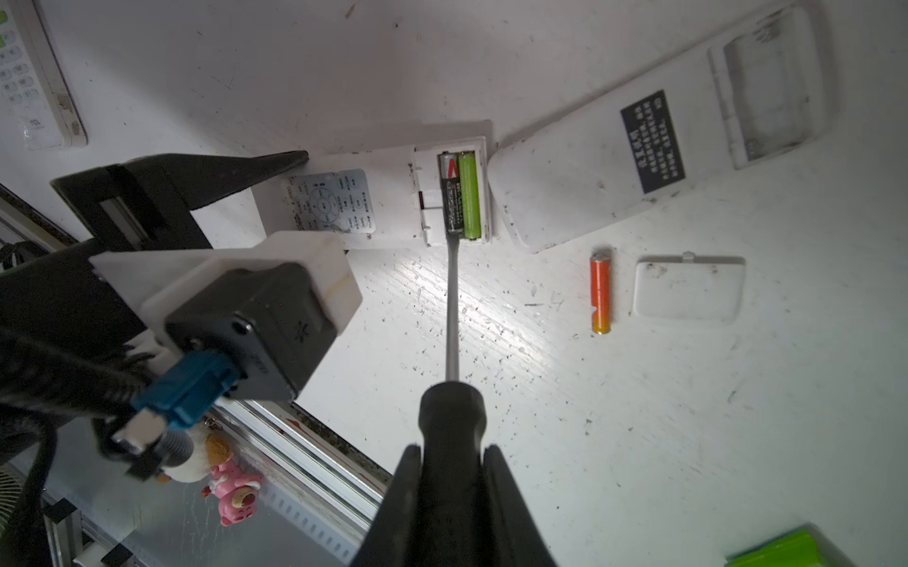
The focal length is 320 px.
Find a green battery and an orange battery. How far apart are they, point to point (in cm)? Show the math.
Green battery: at (468, 158), depth ≈ 16.6 cm
Orange battery: at (600, 262), depth ≈ 16.9 cm
Gap in the image plane ≈ 8.7 cm
Depth gap = 16.9 - 16.6 = 0.3 cm
Distance = √(gap in the image plane² + depth gap²) = √(8.7² + 0.3²) = 8.7 cm
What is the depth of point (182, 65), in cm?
21.5
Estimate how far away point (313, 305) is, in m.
0.098
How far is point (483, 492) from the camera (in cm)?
6.8
